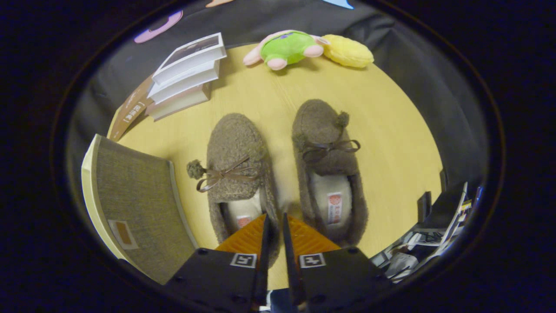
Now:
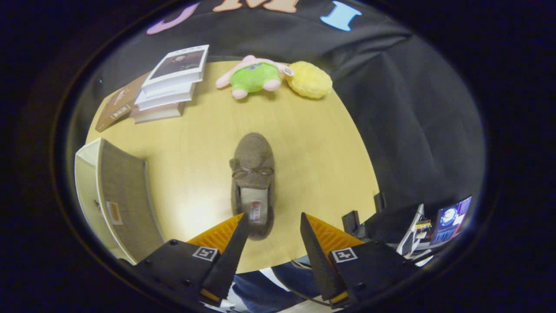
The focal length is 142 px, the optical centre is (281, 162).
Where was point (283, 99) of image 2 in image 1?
[327, 69]
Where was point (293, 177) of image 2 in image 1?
[369, 156]
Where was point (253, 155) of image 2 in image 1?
[325, 126]
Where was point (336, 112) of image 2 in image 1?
[384, 82]
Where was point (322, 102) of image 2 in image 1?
[368, 72]
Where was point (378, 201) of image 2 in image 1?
[443, 179]
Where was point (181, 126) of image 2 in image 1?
[211, 110]
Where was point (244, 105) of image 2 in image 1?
[286, 78]
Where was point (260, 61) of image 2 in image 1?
[290, 31]
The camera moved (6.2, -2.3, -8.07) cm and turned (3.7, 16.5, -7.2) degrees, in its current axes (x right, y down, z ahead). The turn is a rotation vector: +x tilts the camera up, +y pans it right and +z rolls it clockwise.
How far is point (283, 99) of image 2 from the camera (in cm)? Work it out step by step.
In image 1: (327, 69)
Lens distortion: too large to triangulate
Depth by eye ≈ 42.3 cm
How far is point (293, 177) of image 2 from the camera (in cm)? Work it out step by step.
In image 1: (369, 156)
Lens distortion: too large to triangulate
Depth by eye ≈ 35.0 cm
